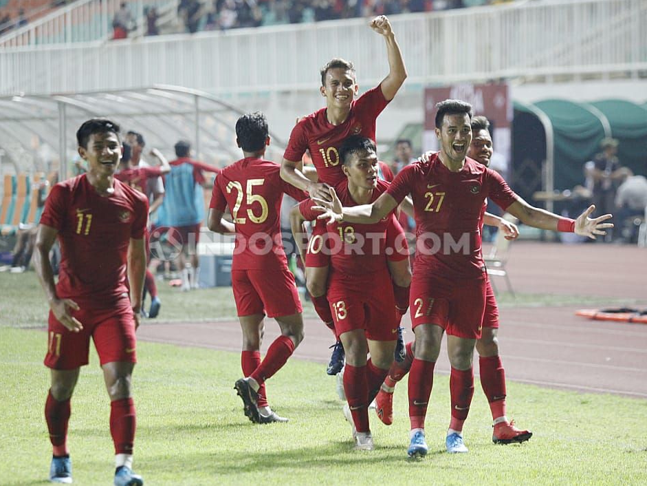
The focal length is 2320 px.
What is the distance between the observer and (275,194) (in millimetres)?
16389

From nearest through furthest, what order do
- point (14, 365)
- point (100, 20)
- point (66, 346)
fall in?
point (66, 346)
point (14, 365)
point (100, 20)

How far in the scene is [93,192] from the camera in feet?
39.6

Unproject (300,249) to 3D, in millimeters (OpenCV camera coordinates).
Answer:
(-167, 47, 16531)

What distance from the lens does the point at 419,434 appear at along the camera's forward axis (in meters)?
13.9

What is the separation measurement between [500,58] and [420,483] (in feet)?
173

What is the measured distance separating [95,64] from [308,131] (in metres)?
50.5

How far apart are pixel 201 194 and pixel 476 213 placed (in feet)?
73.6

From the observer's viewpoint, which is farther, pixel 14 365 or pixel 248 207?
pixel 14 365

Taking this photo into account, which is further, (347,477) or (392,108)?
(392,108)

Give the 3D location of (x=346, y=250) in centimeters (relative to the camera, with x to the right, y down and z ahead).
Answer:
(15, 5, 1481)

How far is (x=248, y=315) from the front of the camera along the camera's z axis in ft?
55.2

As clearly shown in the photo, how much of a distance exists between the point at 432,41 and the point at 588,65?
4.45 m

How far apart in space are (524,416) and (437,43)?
157 feet

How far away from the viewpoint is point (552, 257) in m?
52.8

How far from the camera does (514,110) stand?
61.8 m

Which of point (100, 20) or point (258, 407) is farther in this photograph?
point (100, 20)

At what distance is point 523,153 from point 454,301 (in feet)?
161

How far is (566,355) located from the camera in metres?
24.6

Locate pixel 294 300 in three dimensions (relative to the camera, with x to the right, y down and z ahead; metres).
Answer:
(-0.21, 0.41, 16.61)

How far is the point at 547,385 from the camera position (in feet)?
68.1

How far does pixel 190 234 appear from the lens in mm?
36458

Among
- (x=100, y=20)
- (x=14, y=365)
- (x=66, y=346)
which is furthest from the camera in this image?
(x=100, y=20)
